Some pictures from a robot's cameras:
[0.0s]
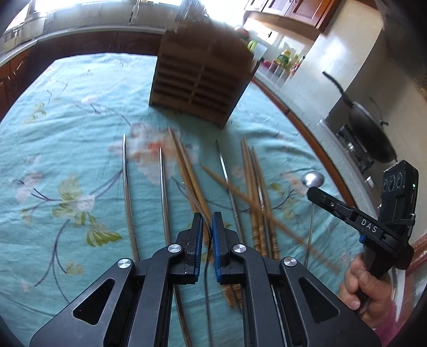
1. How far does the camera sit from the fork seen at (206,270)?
I'd estimate 5.4 in.
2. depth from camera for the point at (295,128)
Approximately 18.5 in.
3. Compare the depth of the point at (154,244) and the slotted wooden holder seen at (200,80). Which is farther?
I think the slotted wooden holder seen at (200,80).
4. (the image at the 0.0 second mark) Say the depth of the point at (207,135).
Roughly 10.2 in from the viewpoint.
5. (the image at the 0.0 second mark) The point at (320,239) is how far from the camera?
Its depth is about 8.3 in.
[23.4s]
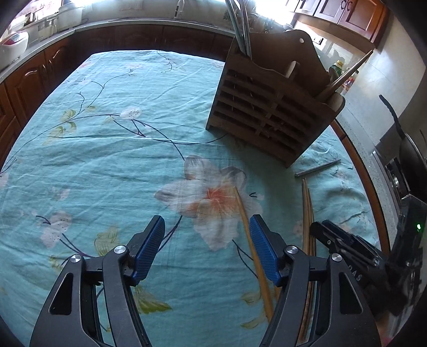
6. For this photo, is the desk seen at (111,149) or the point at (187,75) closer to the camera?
The desk seen at (111,149), by the look of it.
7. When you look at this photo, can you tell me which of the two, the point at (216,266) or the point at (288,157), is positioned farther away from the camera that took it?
Looks like the point at (288,157).
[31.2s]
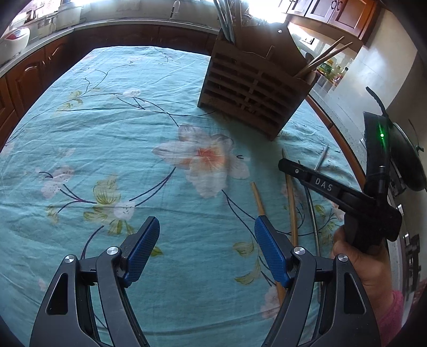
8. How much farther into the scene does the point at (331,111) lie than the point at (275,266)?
I'd say 13.9 in.
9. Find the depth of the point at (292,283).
2.1 in.
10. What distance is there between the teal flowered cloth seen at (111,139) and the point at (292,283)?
approx 8.2 in
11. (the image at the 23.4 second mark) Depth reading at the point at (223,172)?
Maybe 7.6 in.
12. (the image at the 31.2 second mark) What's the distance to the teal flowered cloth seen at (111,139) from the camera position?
Approximately 6.7 in.
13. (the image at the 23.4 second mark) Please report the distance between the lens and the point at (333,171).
Approximately 10.6 in.
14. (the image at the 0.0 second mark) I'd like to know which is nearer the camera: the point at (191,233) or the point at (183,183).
The point at (191,233) is closer.
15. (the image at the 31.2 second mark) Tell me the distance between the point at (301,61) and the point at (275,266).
Approximately 11.1 in.
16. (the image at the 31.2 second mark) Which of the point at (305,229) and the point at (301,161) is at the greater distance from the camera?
The point at (301,161) is further.
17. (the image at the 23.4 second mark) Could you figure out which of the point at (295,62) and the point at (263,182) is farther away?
The point at (263,182) is further away.
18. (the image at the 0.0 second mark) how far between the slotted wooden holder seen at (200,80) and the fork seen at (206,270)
Looks like 9.7 in.
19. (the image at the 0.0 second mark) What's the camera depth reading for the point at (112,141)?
That's 7.2 in.
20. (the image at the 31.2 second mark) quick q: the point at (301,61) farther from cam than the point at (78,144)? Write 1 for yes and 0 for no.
1
